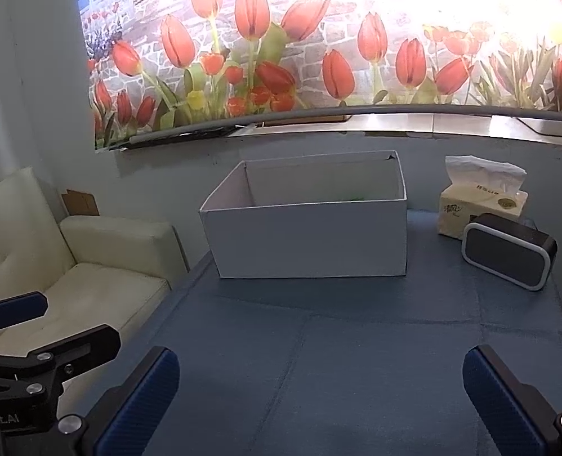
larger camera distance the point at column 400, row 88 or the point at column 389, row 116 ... The point at column 389, row 116
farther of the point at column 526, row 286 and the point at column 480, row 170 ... The point at column 480, row 170
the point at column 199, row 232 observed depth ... 1.041 m
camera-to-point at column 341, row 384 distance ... 0.334 m
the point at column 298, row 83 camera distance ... 0.668 m
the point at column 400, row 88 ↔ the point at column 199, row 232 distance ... 0.706 m
